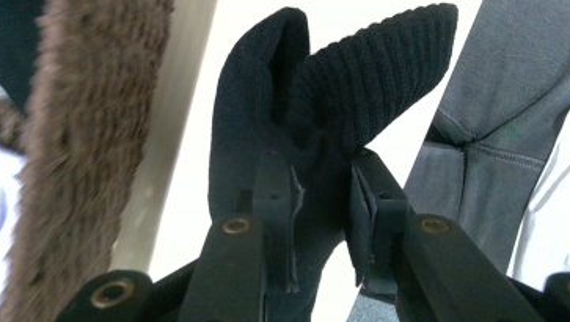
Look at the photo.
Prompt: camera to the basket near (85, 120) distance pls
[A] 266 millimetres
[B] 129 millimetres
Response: [B] 129 millimetres

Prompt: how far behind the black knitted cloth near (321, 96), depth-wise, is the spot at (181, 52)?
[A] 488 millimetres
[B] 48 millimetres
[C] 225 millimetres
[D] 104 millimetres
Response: [D] 104 millimetres

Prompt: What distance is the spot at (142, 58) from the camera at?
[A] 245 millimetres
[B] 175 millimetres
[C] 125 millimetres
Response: [B] 175 millimetres

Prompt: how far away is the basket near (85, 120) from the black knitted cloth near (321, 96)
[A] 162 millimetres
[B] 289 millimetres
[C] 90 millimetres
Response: [C] 90 millimetres

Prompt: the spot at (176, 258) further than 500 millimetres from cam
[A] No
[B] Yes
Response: [A] No

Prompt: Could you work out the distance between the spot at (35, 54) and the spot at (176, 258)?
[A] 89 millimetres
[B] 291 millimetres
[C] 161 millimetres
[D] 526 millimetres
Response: [C] 161 millimetres

